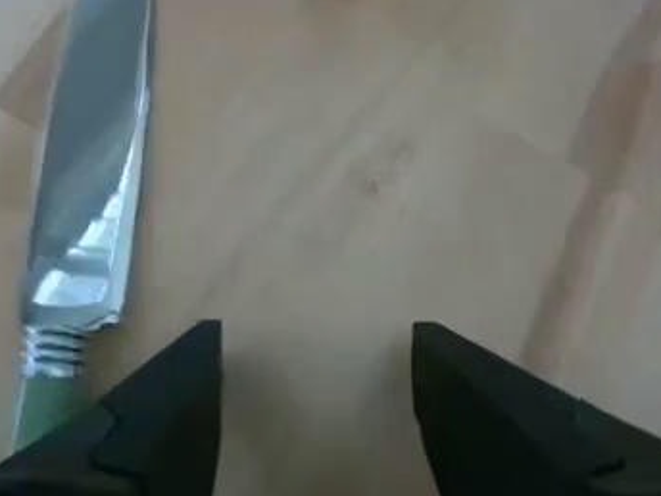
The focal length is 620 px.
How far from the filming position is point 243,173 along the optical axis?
12.2 centimetres

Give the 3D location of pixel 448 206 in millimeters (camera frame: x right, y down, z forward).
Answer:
(23, -8, 125)

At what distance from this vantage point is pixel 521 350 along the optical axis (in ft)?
0.39

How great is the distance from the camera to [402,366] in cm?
11.4

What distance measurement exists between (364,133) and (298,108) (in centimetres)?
1.4

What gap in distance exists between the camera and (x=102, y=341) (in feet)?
0.36

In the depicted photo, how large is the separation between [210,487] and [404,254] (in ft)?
0.18

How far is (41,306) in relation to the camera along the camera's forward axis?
0.350ft

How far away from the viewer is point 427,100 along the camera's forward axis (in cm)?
13.1

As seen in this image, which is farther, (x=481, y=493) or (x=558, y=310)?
(x=558, y=310)

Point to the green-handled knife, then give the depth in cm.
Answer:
(89, 202), 11.4 cm

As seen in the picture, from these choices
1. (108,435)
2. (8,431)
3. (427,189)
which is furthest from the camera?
(427,189)

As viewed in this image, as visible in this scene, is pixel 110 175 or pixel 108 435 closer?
pixel 108 435

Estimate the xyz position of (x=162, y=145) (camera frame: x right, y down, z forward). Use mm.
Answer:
(-34, -21, 122)

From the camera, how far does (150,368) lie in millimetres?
82

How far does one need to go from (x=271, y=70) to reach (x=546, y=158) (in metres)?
0.06

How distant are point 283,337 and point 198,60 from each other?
61mm

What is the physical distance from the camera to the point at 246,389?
11.0cm
